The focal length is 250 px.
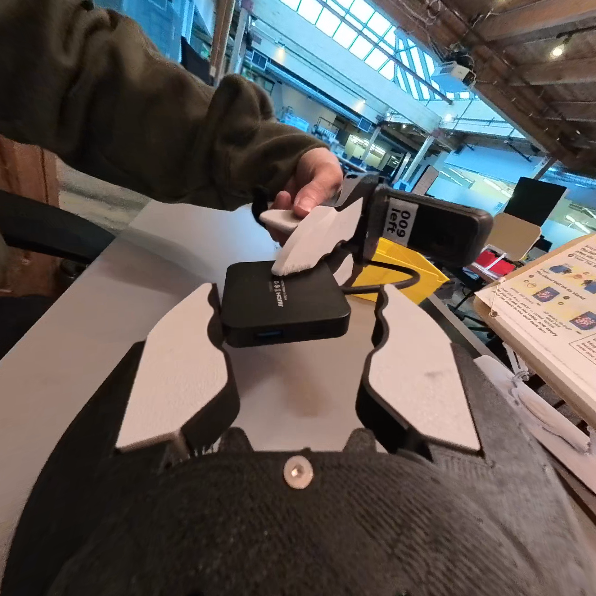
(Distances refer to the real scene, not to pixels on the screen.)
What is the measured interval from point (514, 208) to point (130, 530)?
89.79 inches

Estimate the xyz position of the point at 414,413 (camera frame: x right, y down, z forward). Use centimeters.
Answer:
(3.0, 3.0, 6.5)

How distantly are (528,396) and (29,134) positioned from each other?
0.773m

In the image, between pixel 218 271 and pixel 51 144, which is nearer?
pixel 51 144

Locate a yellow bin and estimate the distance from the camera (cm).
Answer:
(386, 292), 11.4 cm

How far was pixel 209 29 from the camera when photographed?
4.998 m

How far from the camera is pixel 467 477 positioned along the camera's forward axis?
5.3 cm

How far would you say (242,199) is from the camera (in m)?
0.272

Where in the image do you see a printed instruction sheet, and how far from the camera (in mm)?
[532, 309], 394 mm

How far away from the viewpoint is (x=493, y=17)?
12.149 ft

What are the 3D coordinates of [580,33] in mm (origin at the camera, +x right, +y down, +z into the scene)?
(3723, -3485, 3297)

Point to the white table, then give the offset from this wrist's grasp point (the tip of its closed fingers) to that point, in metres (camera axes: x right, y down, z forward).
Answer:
[80,322], offset (-0.188, 0.029, 0.071)

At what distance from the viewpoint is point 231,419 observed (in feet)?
0.247

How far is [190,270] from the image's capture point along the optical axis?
0.338 meters

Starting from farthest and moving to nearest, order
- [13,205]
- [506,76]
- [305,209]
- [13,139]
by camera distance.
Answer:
[506,76] → [13,205] → [13,139] → [305,209]

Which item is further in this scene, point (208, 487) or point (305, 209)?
point (305, 209)

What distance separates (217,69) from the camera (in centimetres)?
398.5

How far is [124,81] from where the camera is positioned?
218 millimetres

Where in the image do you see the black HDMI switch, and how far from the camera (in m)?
(283, 303), 0.120 m

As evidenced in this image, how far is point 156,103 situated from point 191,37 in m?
6.903

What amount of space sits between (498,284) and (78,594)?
57.6cm
